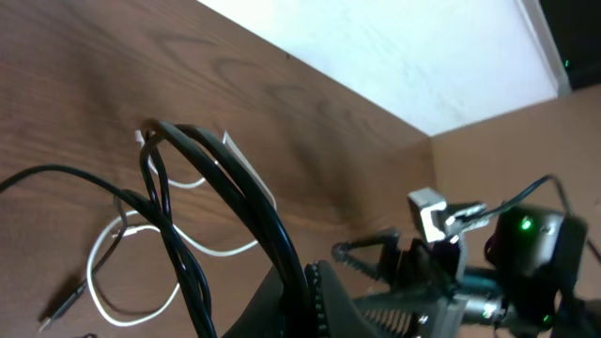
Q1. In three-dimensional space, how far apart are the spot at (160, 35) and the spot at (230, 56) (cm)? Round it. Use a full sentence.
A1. The real-world distance between the spot at (160, 35) and the spot at (230, 56) is approximately 12 centimeters.

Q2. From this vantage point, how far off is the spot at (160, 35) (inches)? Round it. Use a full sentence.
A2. The estimated depth of the spot at (160, 35) from the camera is 17 inches.

